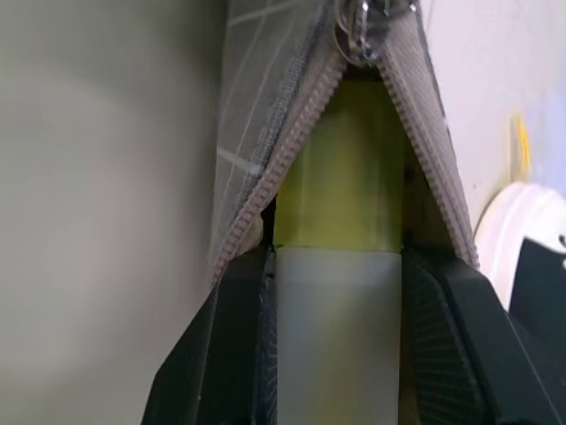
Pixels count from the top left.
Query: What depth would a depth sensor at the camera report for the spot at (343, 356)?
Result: 9.2 cm
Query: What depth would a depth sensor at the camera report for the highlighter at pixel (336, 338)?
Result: 9.3 cm
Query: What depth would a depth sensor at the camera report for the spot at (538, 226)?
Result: 39.3 cm
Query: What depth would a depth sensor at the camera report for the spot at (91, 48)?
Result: 13.8 cm
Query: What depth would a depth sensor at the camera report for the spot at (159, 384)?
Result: 6.4 cm
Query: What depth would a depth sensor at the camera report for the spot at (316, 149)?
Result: 9.3 cm
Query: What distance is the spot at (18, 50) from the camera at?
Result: 12.3 cm
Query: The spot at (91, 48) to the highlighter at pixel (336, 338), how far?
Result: 10.2 cm
